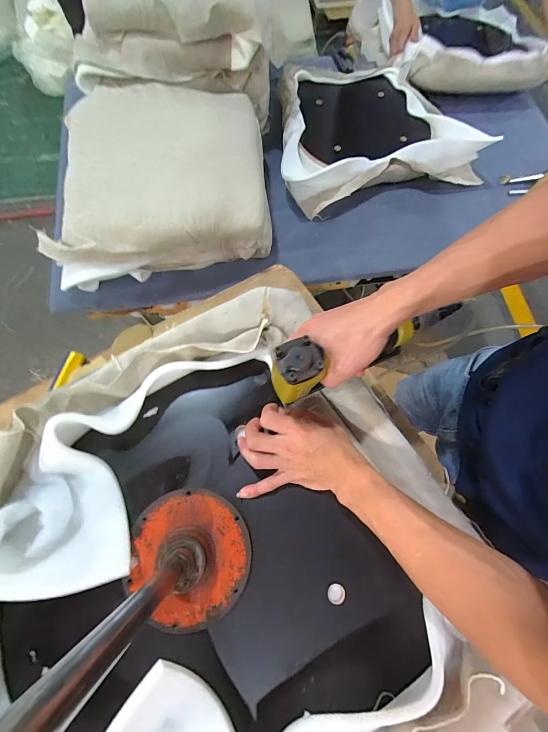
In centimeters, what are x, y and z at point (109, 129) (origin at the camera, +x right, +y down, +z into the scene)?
(-40.0, -57.4, 78.2)

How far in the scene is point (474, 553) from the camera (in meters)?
0.28

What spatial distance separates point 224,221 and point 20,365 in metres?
1.47

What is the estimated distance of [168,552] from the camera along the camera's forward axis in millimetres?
337

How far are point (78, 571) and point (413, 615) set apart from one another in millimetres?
368

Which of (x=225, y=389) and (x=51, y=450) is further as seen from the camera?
(x=225, y=389)

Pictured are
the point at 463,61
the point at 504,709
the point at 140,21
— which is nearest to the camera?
the point at 504,709

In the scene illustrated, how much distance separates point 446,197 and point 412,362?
1.736 feet

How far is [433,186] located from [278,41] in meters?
0.60

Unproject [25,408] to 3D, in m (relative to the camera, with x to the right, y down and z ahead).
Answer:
(-0.298, 0.050, 0.385)

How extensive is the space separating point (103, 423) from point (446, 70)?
58.36 inches

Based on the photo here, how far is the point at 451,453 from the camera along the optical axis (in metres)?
0.51

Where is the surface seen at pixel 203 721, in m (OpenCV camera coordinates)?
(-0.069, 0.344, 0.312)

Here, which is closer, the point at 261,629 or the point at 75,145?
the point at 261,629

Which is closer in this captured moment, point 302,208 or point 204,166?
point 204,166

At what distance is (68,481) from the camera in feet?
1.29

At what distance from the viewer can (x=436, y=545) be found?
0.30 m

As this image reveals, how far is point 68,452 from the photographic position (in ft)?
1.20

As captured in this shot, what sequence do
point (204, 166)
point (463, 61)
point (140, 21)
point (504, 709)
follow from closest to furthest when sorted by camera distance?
1. point (504, 709)
2. point (204, 166)
3. point (140, 21)
4. point (463, 61)

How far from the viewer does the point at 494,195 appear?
3.326 feet

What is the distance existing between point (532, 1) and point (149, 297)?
6.997 ft

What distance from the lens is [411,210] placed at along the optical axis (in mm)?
1008

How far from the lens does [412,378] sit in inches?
30.68
